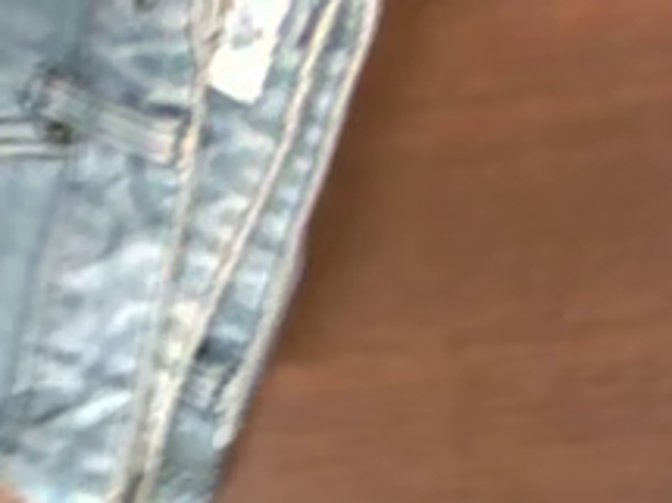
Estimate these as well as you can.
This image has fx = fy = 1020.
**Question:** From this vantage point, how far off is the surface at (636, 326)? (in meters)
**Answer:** 0.302

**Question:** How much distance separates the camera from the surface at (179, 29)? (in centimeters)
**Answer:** 25.0

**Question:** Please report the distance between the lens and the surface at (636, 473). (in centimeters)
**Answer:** 30.7

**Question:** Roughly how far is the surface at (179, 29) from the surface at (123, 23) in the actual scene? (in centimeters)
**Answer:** 1.9

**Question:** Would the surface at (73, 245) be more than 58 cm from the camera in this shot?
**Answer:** no

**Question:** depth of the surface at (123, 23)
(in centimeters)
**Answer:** 25.9

